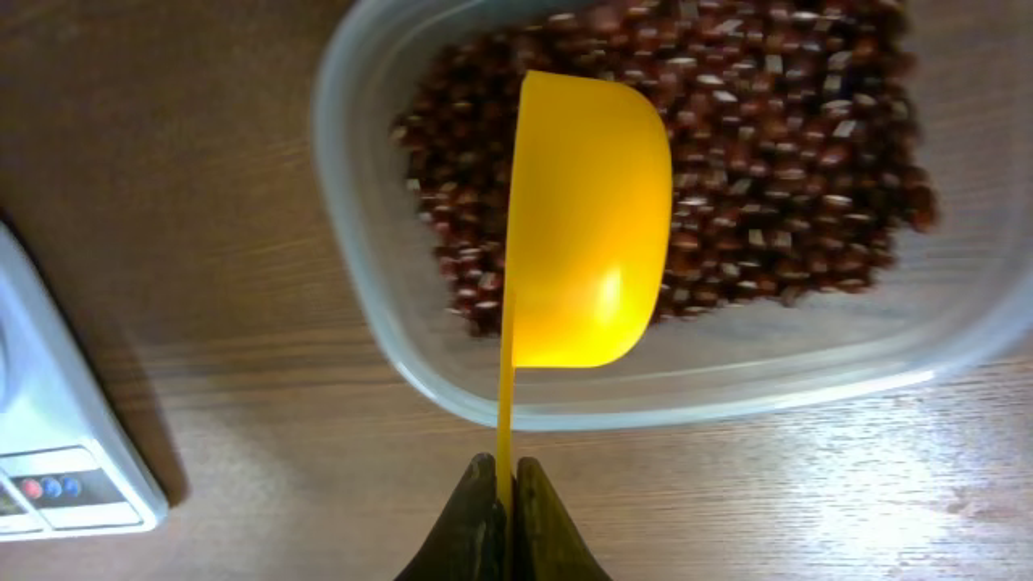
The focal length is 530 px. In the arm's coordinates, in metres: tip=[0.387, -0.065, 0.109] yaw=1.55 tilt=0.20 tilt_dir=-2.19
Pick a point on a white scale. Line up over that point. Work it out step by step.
White scale: at (81, 491)
Where the gripper would land: (564, 286)
Offset right in the image ≈ -0.249 m
Offset up in the image ≈ -0.124 m
Image right, in the arm's axes = (cos(yaw), sin(yaw)) = (cos(1.55), sin(1.55)) = (0.021, 1.000)
Image up, in the arm's axes = (-sin(yaw), cos(yaw)) = (-1.000, 0.021)
Move = offset right × image right + offset up × image up = -0.249 × (0.021, 1.000) + (-0.124) × (-1.000, 0.021) = (0.119, -0.252) m
Goal = tip + move = (0.387, -0.065) + (0.119, -0.252) = (0.506, -0.317) m
Distance to move = √(0.119² + (-0.252)²) = 0.279 m
Lined up before moving (within 0.02 m)? 0.279 ≥ 0.02, so no
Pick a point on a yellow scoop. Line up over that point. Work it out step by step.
Yellow scoop: at (589, 194)
Where the gripper would land: (564, 286)
Offset right in the image ≈ 0.011 m
Offset up in the image ≈ 0.048 m
Image right, in the arm's axes = (cos(yaw), sin(yaw)) = (cos(1.55), sin(1.55)) = (0.021, 1.000)
Image up, in the arm's axes = (-sin(yaw), cos(yaw)) = (-1.000, 0.021)
Move = offset right × image right + offset up × image up = 0.011 × (0.021, 1.000) + 0.048 × (-1.000, 0.021) = (-0.048, 0.012) m
Goal = tip + move = (0.387, -0.065) + (-0.048, 0.012) = (0.339, -0.053) m
Distance to move = √((-0.048)² + 0.012²) = 0.049 m
Lined up before moving (within 0.02 m)? 0.049 ≥ 0.02, so no
